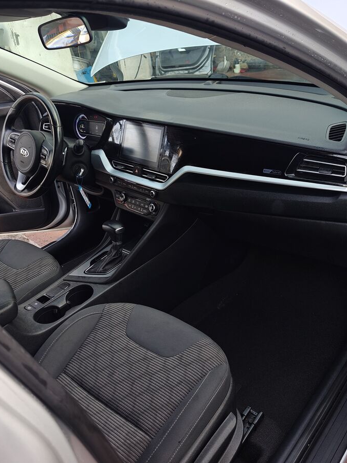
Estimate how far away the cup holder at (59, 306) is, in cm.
125.6
